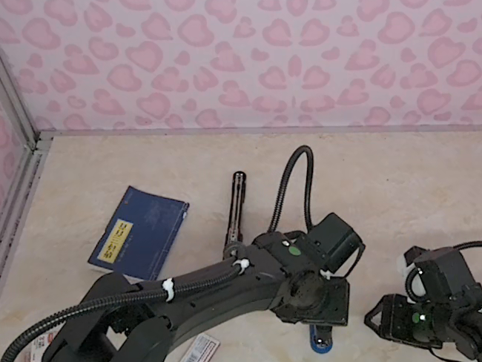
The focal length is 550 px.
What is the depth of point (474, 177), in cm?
115.7
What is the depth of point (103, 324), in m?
0.539
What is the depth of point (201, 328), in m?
0.559
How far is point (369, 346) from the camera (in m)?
0.917
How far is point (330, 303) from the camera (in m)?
0.796
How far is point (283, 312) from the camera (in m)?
0.808
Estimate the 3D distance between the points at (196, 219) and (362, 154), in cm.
38.5
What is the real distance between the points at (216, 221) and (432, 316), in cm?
46.5
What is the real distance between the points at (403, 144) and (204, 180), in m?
0.443
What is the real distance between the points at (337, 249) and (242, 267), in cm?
17.9
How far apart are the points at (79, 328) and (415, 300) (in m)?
0.495
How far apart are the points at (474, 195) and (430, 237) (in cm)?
14.6
